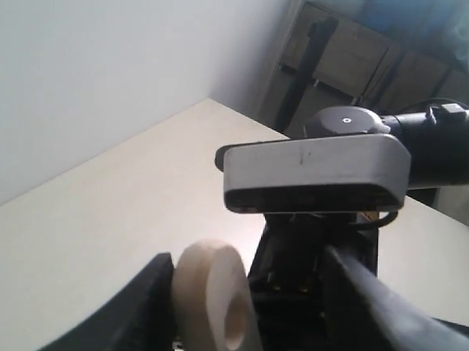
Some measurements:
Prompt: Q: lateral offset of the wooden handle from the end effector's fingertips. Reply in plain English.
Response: Maybe 0.9 cm left.

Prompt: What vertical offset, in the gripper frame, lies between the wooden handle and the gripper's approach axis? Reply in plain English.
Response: 0.4 cm down.

